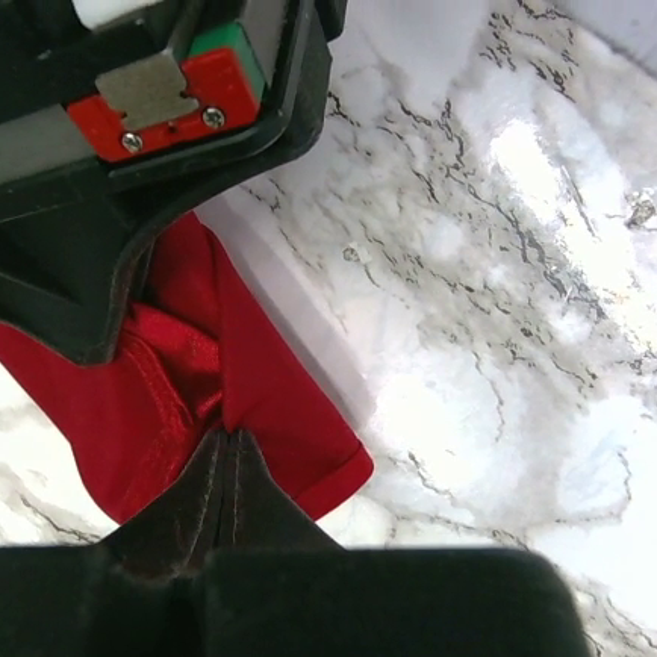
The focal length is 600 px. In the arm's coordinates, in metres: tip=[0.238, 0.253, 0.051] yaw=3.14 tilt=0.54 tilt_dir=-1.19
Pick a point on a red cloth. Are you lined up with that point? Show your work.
Red cloth: at (202, 362)
Going straight down, the gripper lands at: (261, 386)
Offset right in the picture ≈ -0.012 m
Offset up in the picture ≈ 0.015 m
Picture right, in the arm's axes = (cos(yaw), sin(yaw)) = (cos(3.14), sin(3.14)) = (-1.000, 0.002)
Picture up, in the arm's axes = (-sin(yaw), cos(yaw)) = (-0.002, -1.000)
Move = offset right × picture right + offset up × picture up = -0.012 × (-1.000, 0.002) + 0.015 × (-0.002, -1.000) = (0.012, -0.015) m
Goal = tip + move = (0.238, 0.253) + (0.012, -0.015) = (0.250, 0.238) m
Distance to move = √(0.012² + (-0.015)²) = 0.019 m
Lined up (within 0.02 m)? 0.019 < 0.02, so yes
